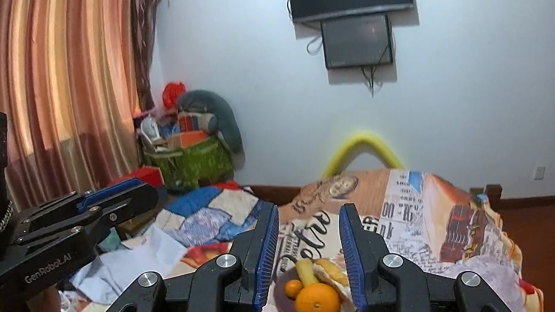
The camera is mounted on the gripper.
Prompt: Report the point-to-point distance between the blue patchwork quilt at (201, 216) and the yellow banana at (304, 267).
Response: 29.5 inches

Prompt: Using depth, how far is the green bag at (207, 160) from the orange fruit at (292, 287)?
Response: 57.6 inches

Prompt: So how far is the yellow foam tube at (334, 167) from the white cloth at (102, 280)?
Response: 56.3 inches

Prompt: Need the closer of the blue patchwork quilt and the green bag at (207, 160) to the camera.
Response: The blue patchwork quilt

